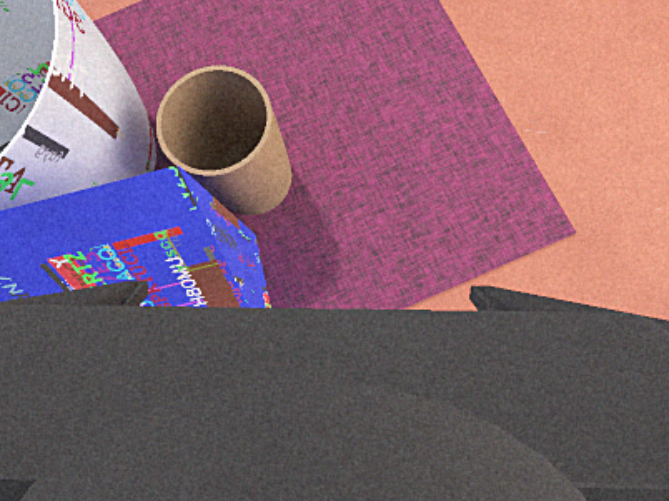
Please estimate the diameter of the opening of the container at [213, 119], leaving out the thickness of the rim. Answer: 64mm
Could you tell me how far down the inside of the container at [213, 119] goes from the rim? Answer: 107mm
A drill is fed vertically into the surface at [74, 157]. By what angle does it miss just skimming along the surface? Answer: 1°
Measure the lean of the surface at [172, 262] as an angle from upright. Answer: 35°
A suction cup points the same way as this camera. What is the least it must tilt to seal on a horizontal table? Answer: 9°
